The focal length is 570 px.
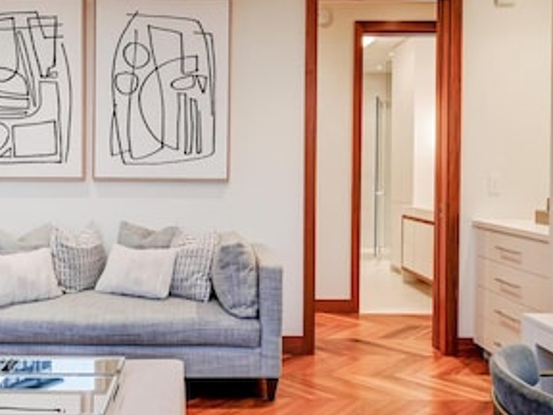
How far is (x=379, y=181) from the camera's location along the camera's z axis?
800 cm

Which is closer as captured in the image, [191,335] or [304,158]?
[191,335]

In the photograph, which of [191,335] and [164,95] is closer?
[191,335]

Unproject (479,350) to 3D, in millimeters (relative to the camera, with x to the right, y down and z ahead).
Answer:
(1272, 908, 3768)

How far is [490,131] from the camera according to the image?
3735 millimetres

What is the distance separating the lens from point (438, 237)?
3.82m

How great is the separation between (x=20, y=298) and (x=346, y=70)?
314 cm

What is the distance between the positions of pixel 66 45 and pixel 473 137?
2.62 meters

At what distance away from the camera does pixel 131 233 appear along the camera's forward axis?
3.34 m

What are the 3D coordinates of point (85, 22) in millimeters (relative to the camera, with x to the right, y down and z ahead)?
(-1205, -1161, 3451)

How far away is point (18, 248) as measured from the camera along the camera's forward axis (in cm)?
317

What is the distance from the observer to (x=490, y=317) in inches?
140

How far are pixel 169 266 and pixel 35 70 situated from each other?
59.4 inches

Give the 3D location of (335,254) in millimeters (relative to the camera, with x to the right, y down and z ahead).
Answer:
(462, 384, 4776)

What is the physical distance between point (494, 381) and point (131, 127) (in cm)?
275

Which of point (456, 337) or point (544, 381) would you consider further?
point (456, 337)

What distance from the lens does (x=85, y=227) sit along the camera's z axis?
3497mm

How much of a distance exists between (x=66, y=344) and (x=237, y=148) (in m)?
1.57

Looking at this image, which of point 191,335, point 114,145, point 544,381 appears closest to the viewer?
point 544,381

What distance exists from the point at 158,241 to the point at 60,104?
3.49 ft

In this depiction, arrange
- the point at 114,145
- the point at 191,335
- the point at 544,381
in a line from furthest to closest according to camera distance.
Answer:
the point at 114,145 → the point at 191,335 → the point at 544,381

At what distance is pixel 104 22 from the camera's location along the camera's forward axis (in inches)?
135

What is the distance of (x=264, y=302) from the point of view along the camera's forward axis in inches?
113
